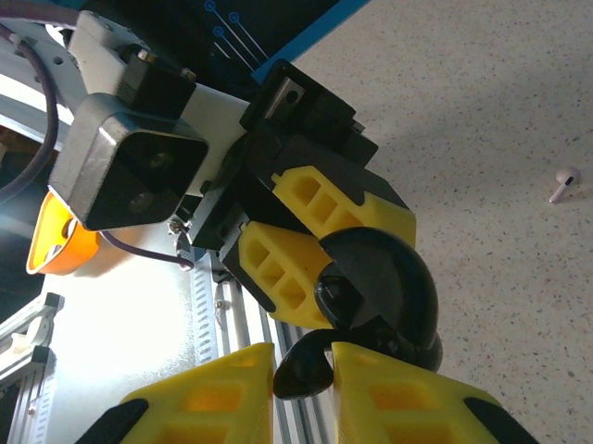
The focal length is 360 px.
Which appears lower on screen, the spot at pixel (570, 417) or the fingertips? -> The spot at pixel (570, 417).
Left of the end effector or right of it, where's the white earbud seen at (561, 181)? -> Right.
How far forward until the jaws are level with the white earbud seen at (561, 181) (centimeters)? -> 21.5 centimeters.
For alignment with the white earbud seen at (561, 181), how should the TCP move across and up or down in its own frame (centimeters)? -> Right 21.6 centimeters, down 2.6 centimeters.
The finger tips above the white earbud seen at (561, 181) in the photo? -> No.
